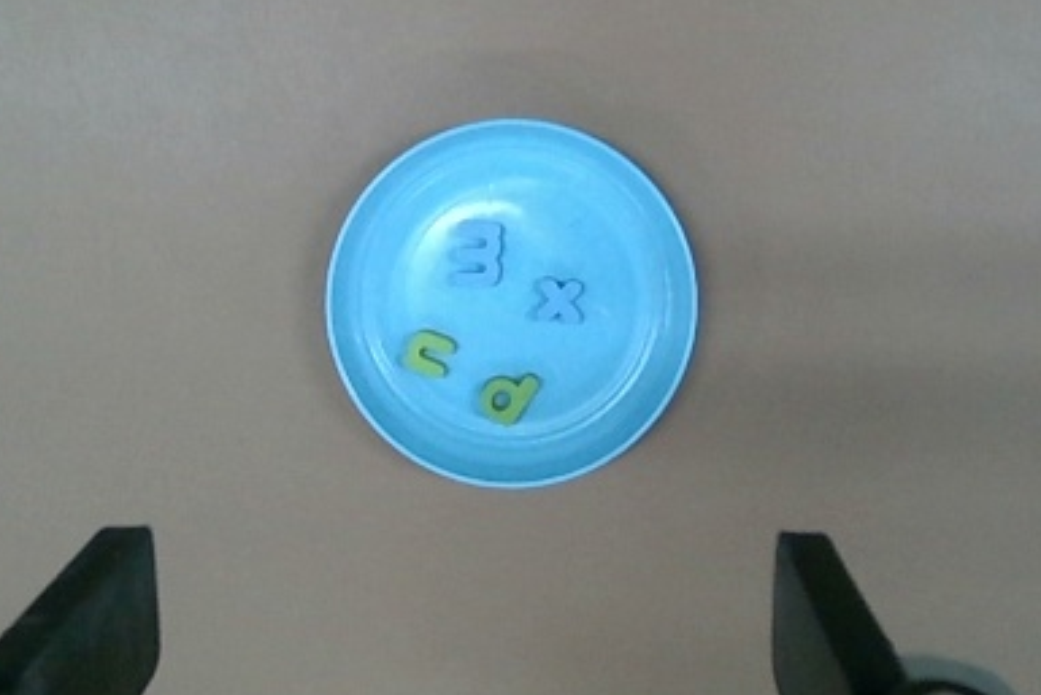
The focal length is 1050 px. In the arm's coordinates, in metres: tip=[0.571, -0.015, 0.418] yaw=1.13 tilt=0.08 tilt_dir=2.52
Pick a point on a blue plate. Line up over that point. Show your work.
Blue plate: at (512, 277)
Going straight down, the gripper lands at: (503, 302)
Error right in the image ≈ 0.005 m
Error up in the image ≈ 0.013 m
Image right, in the arm's axes = (cos(yaw), sin(yaw)) = (cos(1.13), sin(1.13)) = (0.427, 0.904)
Image up, in the arm's axes = (-sin(yaw), cos(yaw)) = (-0.904, 0.427)
Move = error right · image right + error up · image up = 0.005 · (0.427, 0.904) + 0.013 · (-0.904, 0.427) = (-0.010, 0.010) m
Target = tip + move = (0.571, -0.015) + (-0.010, 0.010) = (0.561, -0.005) m
Length of the move = √((-0.010)² + 0.010²) = 0.014 m
Lined up before the move (within 0.02 m)? 0.014 < 0.02, so yes
